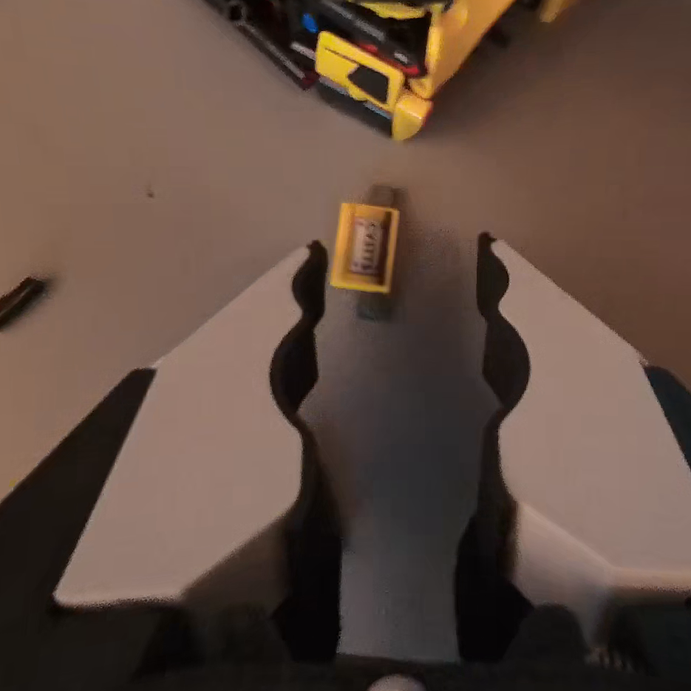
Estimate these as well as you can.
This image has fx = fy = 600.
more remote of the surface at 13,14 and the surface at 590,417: surface at 13,14
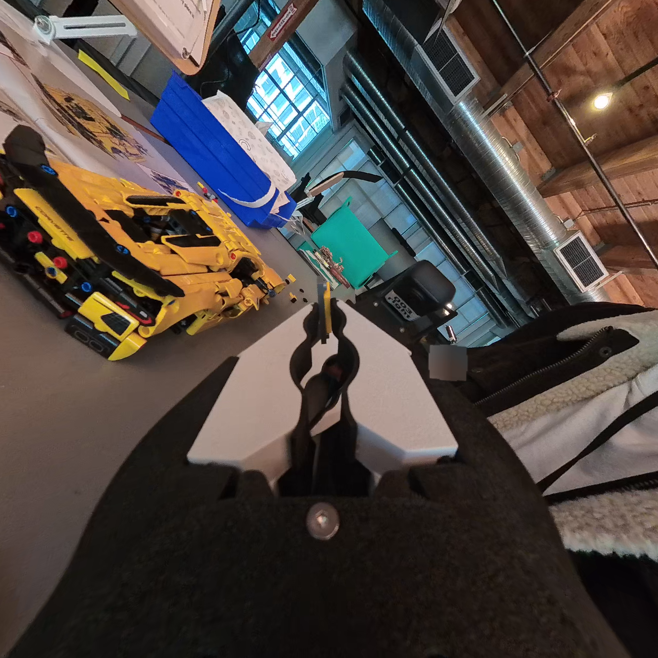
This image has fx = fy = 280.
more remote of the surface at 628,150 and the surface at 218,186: surface at 628,150
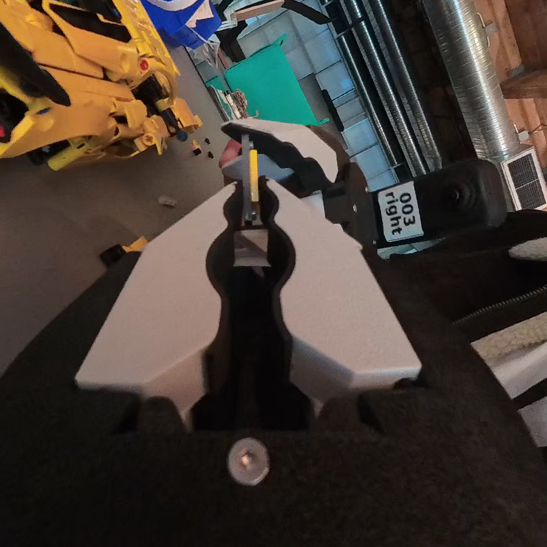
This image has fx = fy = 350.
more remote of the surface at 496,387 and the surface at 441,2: surface at 441,2
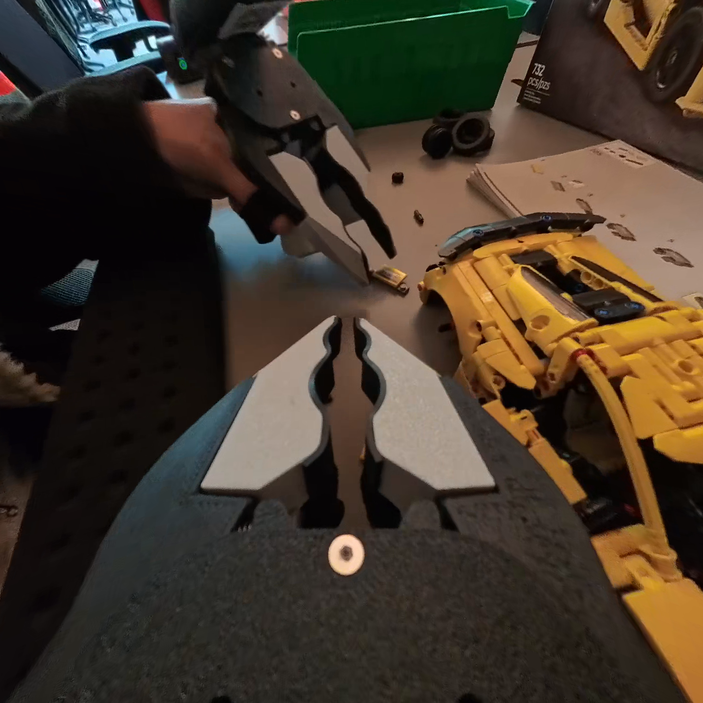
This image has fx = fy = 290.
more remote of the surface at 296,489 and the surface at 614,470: surface at 614,470
